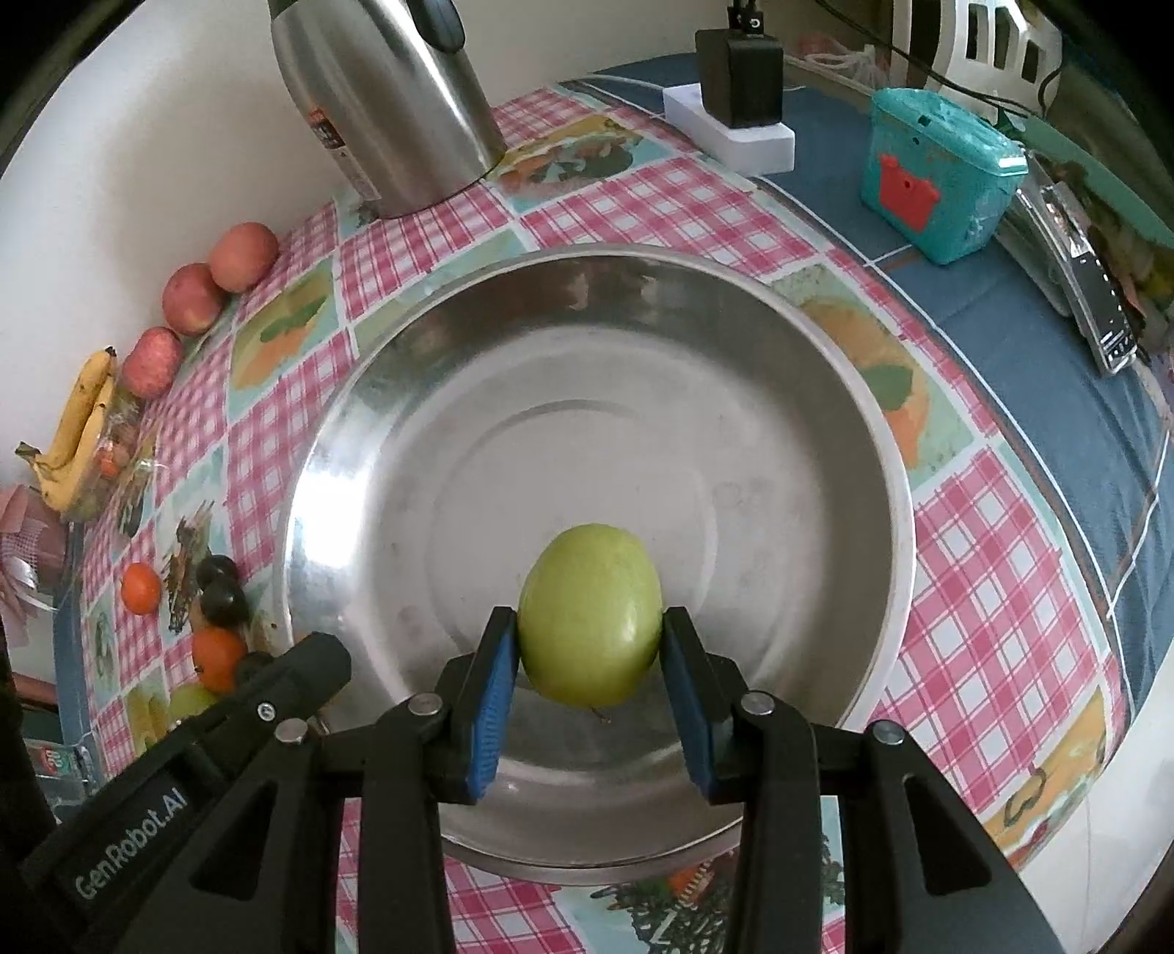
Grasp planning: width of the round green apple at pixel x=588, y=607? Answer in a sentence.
To grasp the round green apple at pixel x=588, y=607, the gripper must open about 1.5 inches.

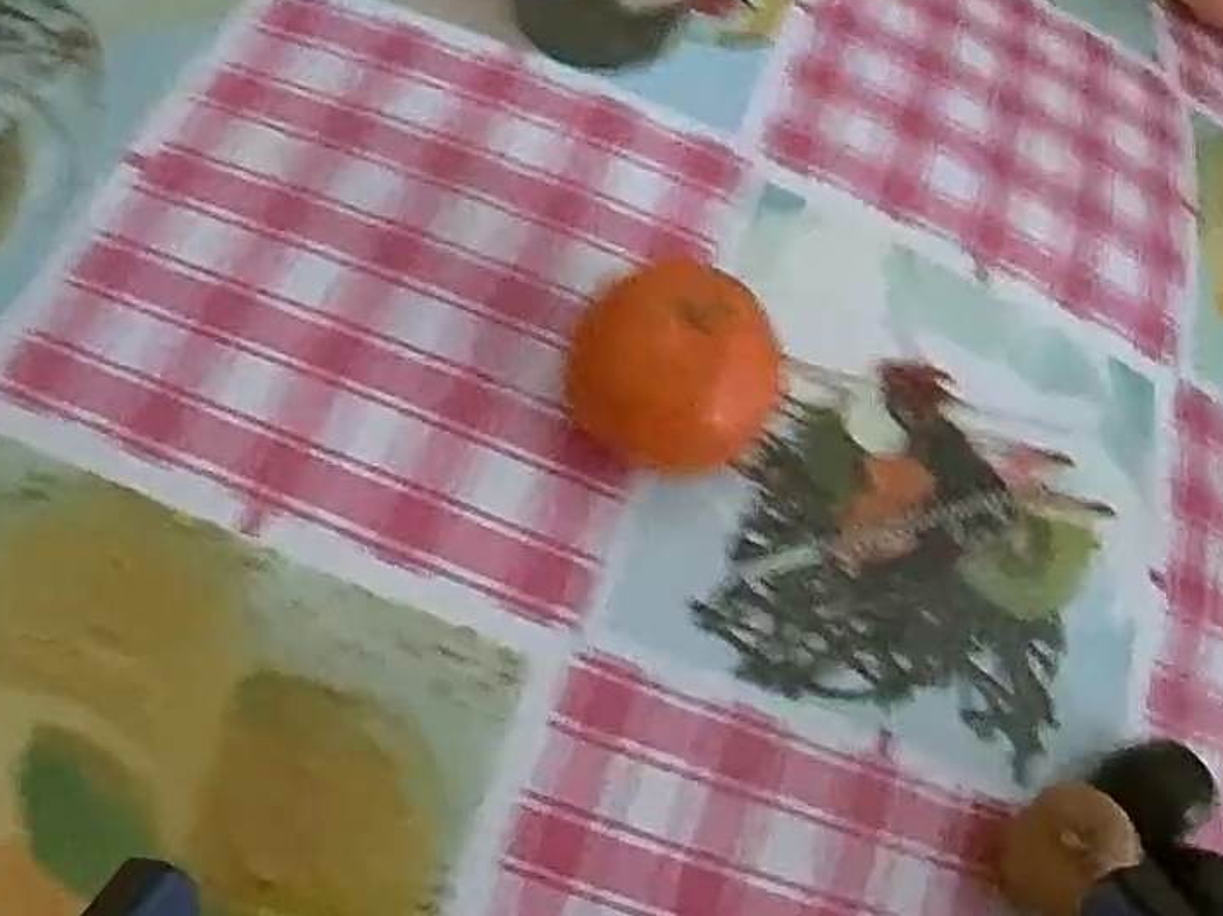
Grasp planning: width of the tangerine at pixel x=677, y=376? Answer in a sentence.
To grasp the tangerine at pixel x=677, y=376, the gripper must open about 1.5 inches.

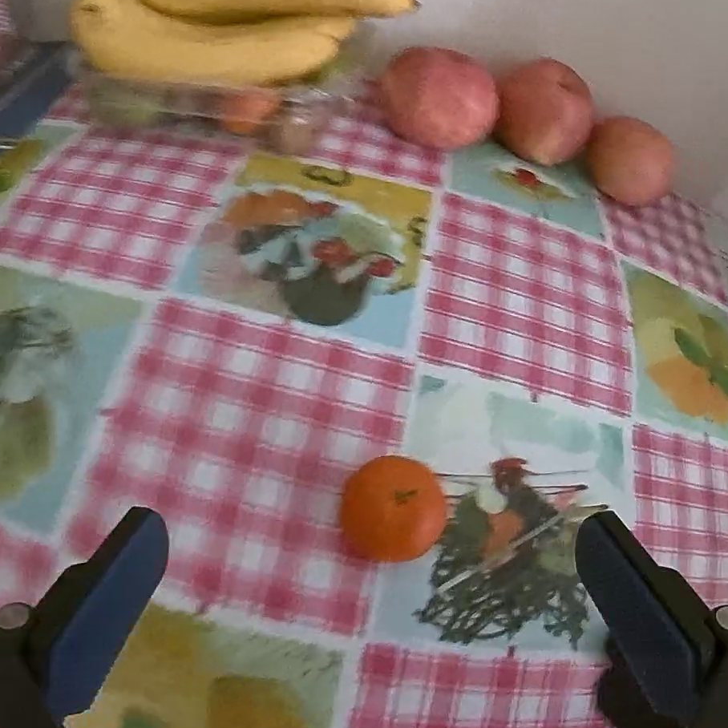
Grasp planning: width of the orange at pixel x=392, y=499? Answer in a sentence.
To grasp the orange at pixel x=392, y=499, the gripper must open about 1.5 inches.

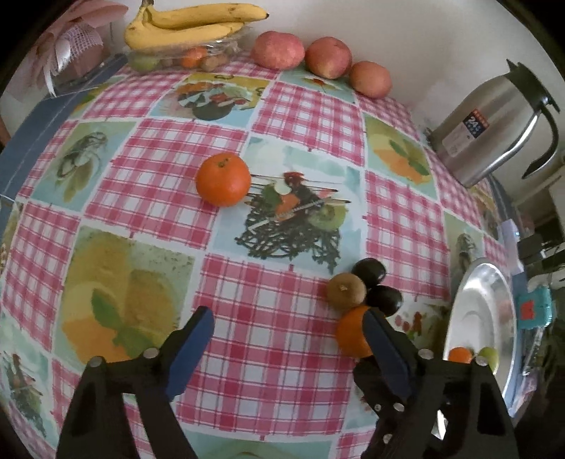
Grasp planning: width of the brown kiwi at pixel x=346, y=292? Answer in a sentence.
To grasp the brown kiwi at pixel x=346, y=292, the gripper must open about 1.1 inches.

